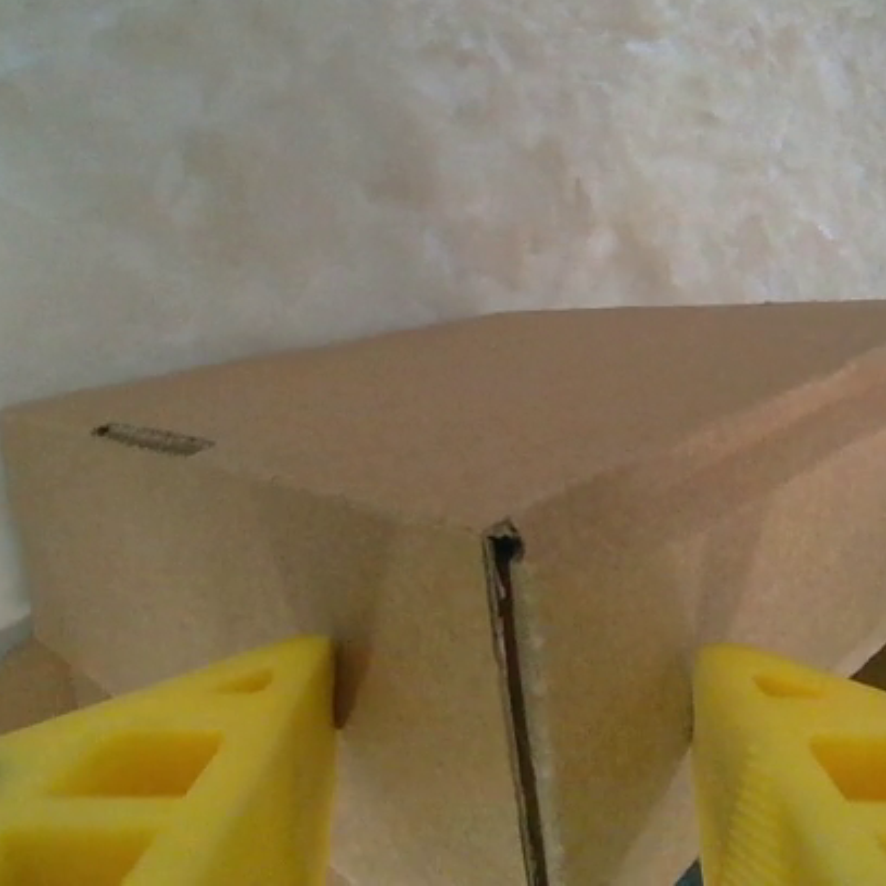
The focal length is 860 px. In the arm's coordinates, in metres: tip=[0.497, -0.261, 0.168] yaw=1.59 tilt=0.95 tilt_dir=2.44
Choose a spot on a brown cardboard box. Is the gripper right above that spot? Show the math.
Brown cardboard box: at (543, 431)
Going straight down, the gripper lands at: (514, 683)
Gap right in the image ≈ 0.008 m
Gap up in the image ≈ 0.029 m
Image right, in the arm's axes = (cos(yaw), sin(yaw)) = (cos(1.59), sin(1.59)) = (-0.019, 1.000)
Image up, in the arm's axes = (-sin(yaw), cos(yaw)) = (-1.000, -0.019)
Move = gap right * image right + gap up * image up = 0.008 * (-0.019, 1.000) + 0.029 * (-1.000, -0.019) = (-0.029, 0.007) m
Goal = tip + move = (0.497, -0.261) + (-0.029, 0.007) = (0.468, -0.254) m
Distance to move = sqrt((-0.029)^2 + 0.007^2) = 0.030 m
Lined up (within 0.02 m)? 0.030 >= 0.02, so no
